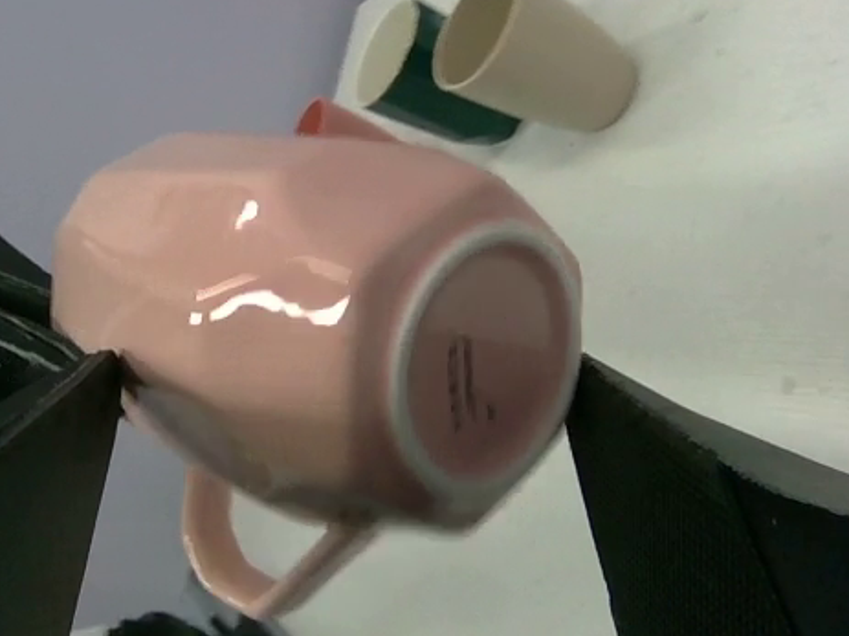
A laser rangefinder at the camera fires one pulse that strikes both the pink cup located at (340, 318) and the dark green cup located at (396, 88). Does the reflection off the pink cup located at (340, 318) come back later?
Answer: No.
If the photo were rotated 90 degrees clockwise, which would be further right: the dark green cup located at (396, 88) or the pink cup located at (340, 318)?
Answer: The dark green cup.
Moving straight from the camera at a steady speed, which of the dark green cup located at (396, 88) or the pink cup located at (340, 318) would be reached sooner?
Answer: The pink cup.
